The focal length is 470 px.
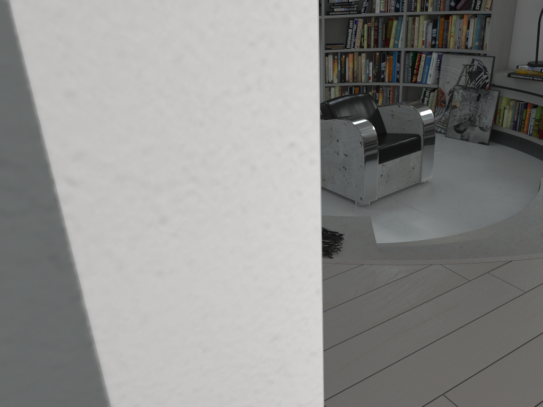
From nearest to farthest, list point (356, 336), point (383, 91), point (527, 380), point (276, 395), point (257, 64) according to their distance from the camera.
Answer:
1. point (257, 64)
2. point (276, 395)
3. point (527, 380)
4. point (356, 336)
5. point (383, 91)

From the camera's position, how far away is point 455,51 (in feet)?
16.3

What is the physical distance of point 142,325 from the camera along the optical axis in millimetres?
281

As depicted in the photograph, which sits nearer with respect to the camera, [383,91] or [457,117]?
[457,117]

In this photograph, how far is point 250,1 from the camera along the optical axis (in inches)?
9.9

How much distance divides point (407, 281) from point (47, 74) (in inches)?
55.8

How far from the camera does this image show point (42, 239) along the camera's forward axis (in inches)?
9.3

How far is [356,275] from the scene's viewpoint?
1.53 m

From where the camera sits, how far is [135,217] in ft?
0.84

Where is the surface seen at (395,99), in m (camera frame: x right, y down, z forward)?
(1.47, -1.06, 5.57)

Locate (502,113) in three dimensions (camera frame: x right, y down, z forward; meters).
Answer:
(2.34, -0.77, 4.77)

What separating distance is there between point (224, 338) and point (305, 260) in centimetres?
8

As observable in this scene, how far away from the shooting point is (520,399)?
1041mm

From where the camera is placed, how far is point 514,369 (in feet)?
3.69

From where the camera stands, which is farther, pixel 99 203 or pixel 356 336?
pixel 356 336

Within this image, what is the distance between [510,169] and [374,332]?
348 cm

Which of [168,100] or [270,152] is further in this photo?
[270,152]

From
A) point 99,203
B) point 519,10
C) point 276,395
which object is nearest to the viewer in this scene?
point 99,203

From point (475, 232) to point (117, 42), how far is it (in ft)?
9.52

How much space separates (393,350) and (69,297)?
1099mm

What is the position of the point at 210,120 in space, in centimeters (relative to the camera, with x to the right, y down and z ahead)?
(-3, -4, 26)

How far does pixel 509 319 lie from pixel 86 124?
135 cm

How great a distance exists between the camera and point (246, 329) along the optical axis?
0.32 meters
